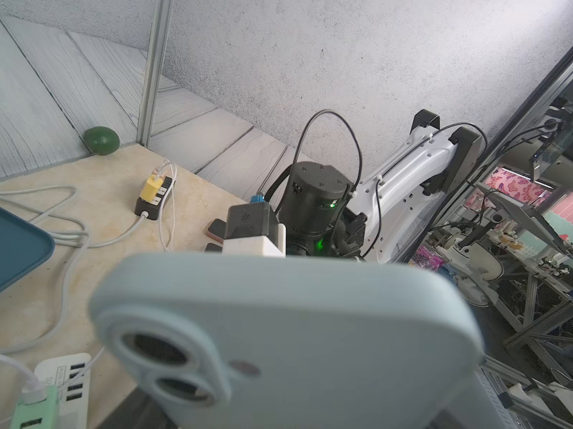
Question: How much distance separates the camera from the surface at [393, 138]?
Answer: The z-distance from the camera to the surface at [393, 138] is 79.5 centimetres.

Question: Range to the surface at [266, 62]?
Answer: In this image, the depth of the surface at [266, 62] is roughly 78.3 centimetres.

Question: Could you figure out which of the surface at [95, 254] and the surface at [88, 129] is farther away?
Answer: Between the surface at [88, 129] and the surface at [95, 254], the one that lies farther from the camera is the surface at [88, 129].

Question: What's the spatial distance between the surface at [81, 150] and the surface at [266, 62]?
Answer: Measured point to point, the surface at [81, 150] and the surface at [266, 62] are 57.7 centimetres apart.

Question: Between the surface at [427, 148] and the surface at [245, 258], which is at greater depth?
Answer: As for the surface at [427, 148] and the surface at [245, 258], the farther away is the surface at [427, 148].

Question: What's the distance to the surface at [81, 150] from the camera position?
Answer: The distance from the camera to the surface at [81, 150] comes out to 56.9 centimetres.

